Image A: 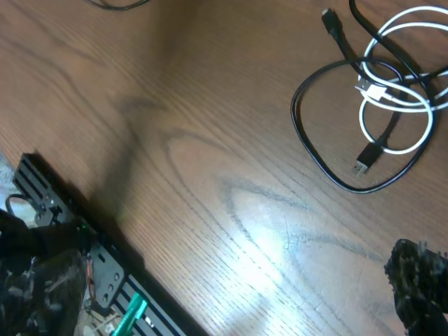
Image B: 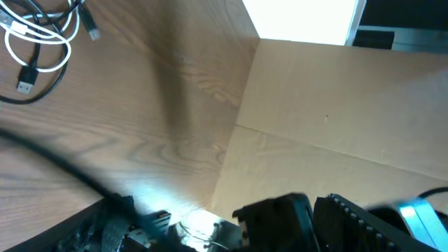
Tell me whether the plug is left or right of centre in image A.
Right.
